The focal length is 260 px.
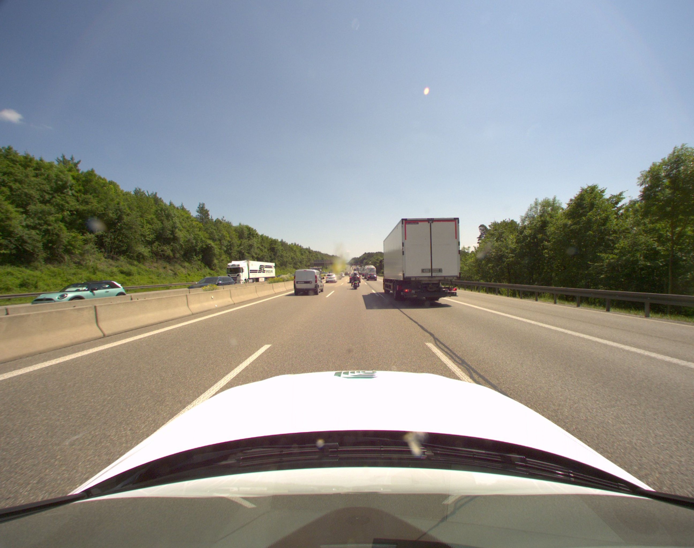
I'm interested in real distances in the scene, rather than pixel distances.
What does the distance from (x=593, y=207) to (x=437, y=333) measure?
66.3 feet

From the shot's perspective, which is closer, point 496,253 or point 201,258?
point 496,253

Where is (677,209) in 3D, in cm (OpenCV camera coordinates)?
(1666, -320, 1329)

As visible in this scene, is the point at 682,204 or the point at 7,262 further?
the point at 7,262

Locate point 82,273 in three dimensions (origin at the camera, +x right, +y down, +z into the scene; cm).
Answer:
(-3245, 12, 3122)

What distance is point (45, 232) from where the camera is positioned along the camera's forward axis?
2859 cm

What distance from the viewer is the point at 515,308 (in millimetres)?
10534

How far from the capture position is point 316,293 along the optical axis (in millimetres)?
18574

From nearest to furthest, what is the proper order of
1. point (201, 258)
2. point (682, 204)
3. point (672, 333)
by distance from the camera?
point (672, 333)
point (682, 204)
point (201, 258)

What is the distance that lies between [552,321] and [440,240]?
507 cm

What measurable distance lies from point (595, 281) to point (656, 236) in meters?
5.50

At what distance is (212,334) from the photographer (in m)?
6.72

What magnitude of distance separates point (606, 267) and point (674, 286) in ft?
10.2

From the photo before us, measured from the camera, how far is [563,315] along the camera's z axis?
8640 mm

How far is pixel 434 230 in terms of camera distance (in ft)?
37.2

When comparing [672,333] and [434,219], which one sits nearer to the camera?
[672,333]

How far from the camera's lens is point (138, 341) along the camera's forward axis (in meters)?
6.11

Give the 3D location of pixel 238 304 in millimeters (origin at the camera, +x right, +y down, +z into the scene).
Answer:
(-6009, 1659, 13779)

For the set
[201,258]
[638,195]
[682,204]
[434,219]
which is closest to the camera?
[434,219]

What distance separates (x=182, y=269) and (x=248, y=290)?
4656cm

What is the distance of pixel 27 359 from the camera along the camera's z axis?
4880 mm

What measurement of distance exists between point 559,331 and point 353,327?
202 inches

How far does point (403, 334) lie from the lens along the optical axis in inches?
250
